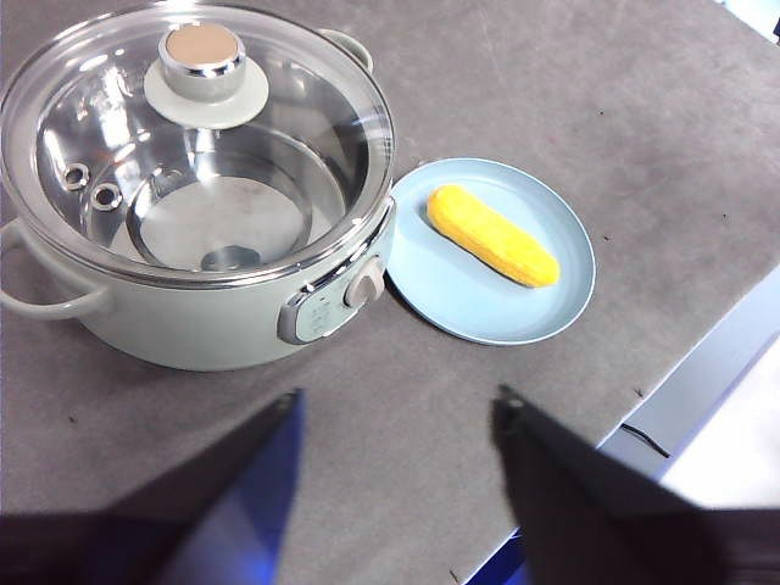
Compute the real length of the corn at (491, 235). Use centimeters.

13.6 centimeters

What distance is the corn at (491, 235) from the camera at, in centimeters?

48.9 centimeters

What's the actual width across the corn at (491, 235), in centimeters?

4.6 centimeters

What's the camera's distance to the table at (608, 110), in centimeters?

64.8 centimeters

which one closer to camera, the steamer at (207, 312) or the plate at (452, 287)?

the steamer

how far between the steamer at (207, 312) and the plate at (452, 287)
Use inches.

8.9 inches

